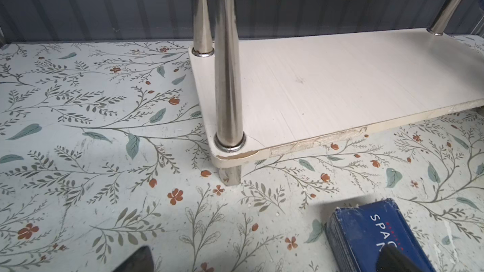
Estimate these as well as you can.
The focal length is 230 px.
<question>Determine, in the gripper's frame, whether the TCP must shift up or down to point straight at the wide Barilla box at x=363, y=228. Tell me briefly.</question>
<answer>It's down.</answer>
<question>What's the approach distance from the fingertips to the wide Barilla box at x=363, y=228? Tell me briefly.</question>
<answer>8.2 centimeters from the fingertips.</answer>
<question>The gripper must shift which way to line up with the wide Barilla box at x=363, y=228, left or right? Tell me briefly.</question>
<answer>Easy: right.</answer>
